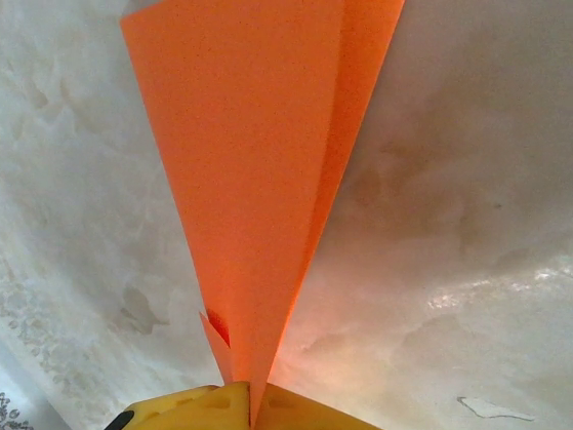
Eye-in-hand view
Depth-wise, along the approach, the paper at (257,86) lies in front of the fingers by 1.2 in.
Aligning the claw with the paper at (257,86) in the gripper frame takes 0.1 in right and 2.6 in up.
